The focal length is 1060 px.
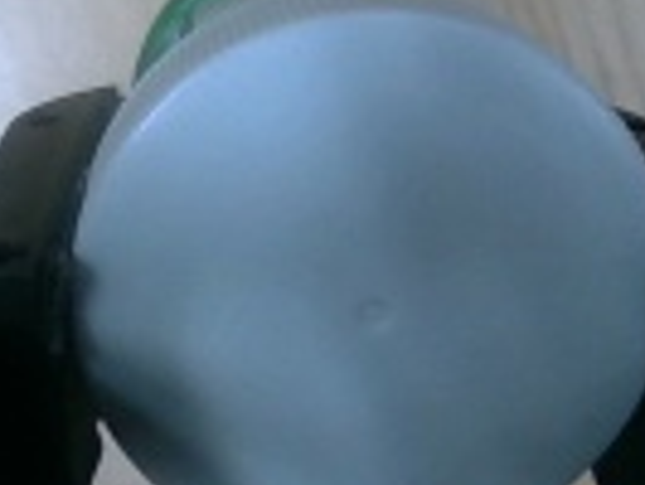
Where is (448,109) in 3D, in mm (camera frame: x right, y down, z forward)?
(9, -10, 79)

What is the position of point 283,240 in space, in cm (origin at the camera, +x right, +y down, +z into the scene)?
(-0.3, 0.0, 8.1)

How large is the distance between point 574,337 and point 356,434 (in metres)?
0.019

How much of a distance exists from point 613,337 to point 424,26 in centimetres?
2.9

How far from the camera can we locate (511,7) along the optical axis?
207 mm

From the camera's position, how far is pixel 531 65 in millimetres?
79

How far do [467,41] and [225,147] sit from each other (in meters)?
0.020

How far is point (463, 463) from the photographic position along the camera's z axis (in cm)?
8.8

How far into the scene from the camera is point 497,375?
0.086 meters

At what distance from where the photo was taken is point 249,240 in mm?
81

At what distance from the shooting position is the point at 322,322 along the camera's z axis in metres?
0.083

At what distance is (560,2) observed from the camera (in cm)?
20.8

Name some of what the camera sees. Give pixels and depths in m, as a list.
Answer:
- bottle [370, 278]: 0.082 m

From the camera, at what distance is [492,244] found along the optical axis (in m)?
0.083
